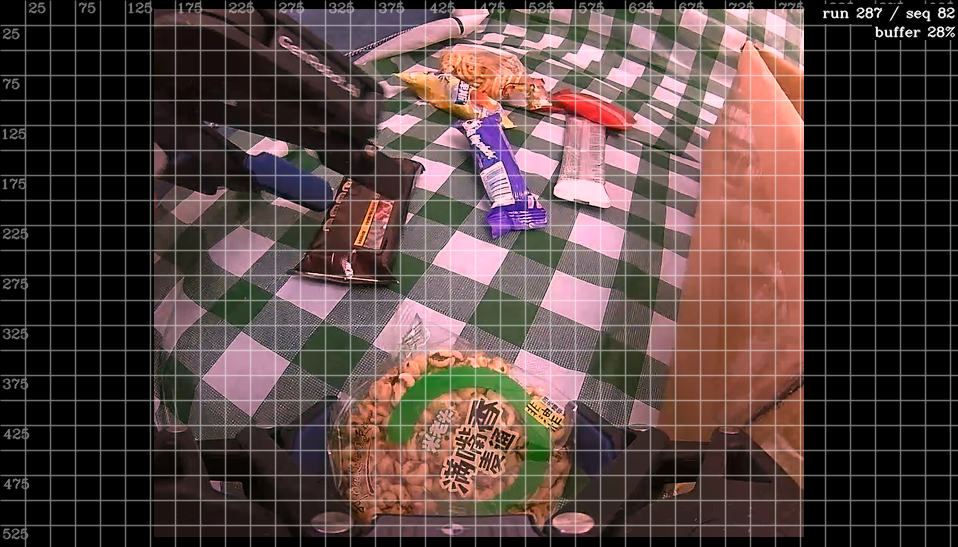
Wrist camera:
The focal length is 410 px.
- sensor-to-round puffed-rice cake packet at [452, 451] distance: 10.0cm
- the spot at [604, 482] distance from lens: 6.7cm
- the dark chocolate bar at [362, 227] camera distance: 20.8cm
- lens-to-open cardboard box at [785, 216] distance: 10.8cm
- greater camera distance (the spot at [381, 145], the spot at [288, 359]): the spot at [381, 145]
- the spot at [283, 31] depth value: 8.6cm
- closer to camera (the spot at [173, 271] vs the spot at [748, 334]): the spot at [748, 334]
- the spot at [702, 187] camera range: 28.8cm
